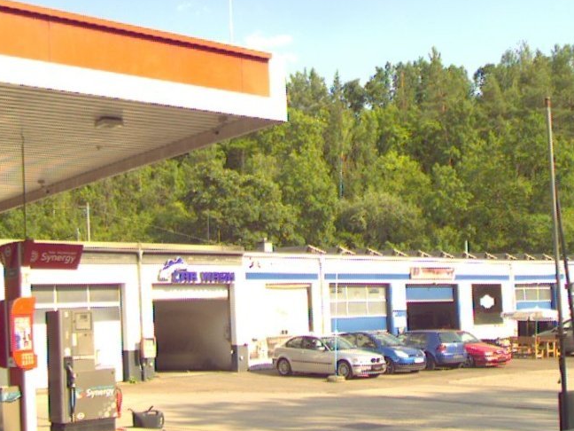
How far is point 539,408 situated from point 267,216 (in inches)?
2304

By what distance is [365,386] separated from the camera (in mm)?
25375

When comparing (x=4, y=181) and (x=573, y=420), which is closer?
(x=573, y=420)

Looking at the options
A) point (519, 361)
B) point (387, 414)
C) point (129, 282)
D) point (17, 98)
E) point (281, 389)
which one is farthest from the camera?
point (519, 361)

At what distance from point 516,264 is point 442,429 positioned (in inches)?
1172

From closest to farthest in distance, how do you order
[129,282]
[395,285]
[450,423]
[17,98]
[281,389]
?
[17,98] → [450,423] → [281,389] → [129,282] → [395,285]

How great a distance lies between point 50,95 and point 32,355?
3.91 meters

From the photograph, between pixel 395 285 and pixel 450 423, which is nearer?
pixel 450 423

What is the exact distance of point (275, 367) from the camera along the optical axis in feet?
105

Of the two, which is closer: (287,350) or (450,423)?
(450,423)

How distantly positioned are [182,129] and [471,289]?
2869cm

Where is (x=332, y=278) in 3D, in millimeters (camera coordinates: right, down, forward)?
(1795, 2391, 34907)

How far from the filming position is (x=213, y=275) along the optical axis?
1212 inches

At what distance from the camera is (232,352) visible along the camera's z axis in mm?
31986

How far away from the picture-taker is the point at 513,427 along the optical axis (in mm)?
15054

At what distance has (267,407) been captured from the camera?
19724mm

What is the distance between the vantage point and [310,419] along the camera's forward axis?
17.1 meters

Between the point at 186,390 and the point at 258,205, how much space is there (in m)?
52.8

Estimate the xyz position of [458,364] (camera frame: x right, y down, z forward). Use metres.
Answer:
(6.32, 5.32, 32.71)

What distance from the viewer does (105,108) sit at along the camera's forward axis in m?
12.6

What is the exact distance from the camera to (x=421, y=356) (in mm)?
30536

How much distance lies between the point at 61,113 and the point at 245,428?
21.3 ft

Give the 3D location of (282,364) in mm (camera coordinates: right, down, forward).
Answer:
(-196, 4991, 30404)
